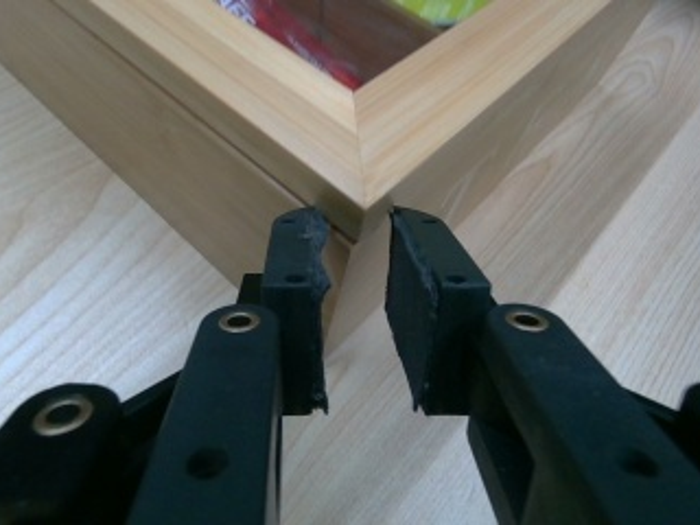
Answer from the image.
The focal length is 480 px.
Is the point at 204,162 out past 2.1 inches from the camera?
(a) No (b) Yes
(b) Yes
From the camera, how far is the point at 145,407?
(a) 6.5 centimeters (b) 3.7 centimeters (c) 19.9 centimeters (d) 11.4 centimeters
(a) 6.5 centimeters
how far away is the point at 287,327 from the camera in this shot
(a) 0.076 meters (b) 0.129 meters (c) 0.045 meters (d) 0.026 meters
(a) 0.076 meters
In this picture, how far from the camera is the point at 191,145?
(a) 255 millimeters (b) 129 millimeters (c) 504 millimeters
(b) 129 millimeters
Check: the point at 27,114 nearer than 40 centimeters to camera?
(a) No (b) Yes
(b) Yes
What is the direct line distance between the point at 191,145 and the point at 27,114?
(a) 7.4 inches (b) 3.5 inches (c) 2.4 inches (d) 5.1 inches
(d) 5.1 inches
